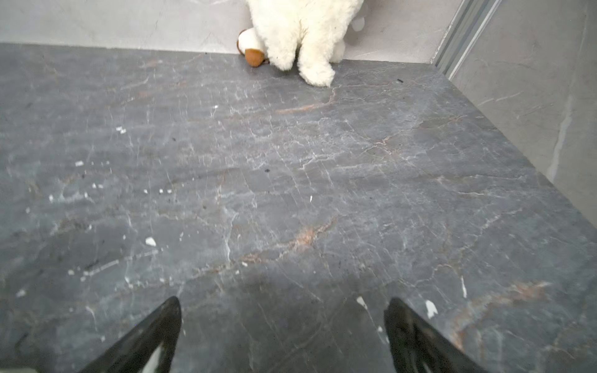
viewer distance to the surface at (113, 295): 13.7 cm
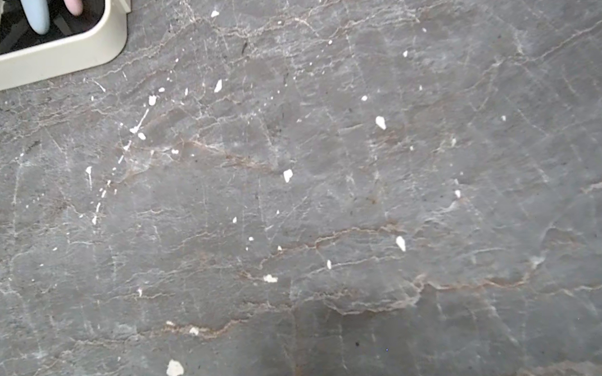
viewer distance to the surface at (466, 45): 20.6 cm
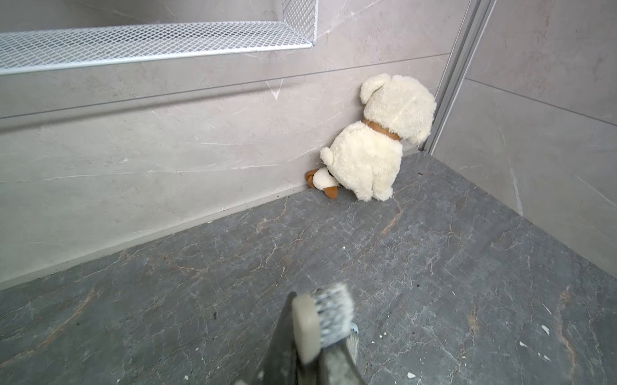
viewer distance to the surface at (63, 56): 18.1 cm
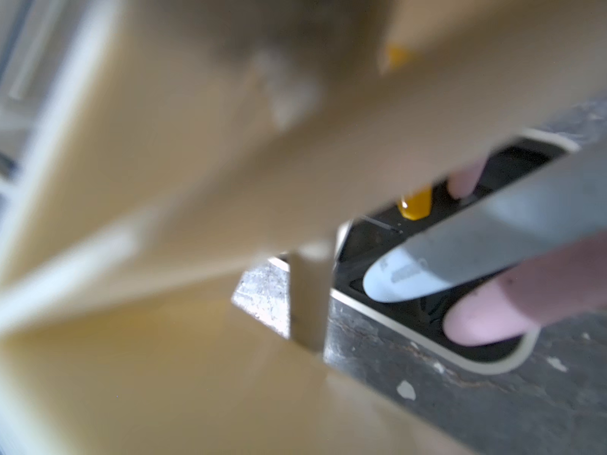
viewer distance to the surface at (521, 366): 9.9 cm
